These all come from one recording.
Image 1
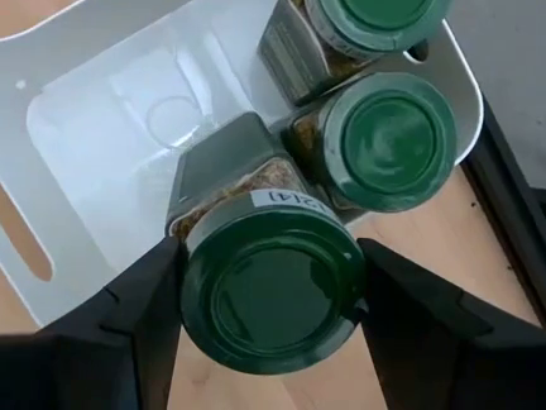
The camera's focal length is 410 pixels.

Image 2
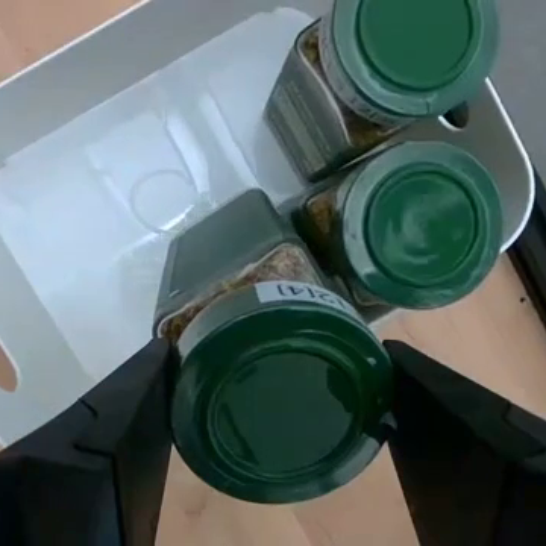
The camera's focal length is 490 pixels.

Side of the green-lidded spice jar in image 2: right.
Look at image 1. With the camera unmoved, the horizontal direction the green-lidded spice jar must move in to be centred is left.
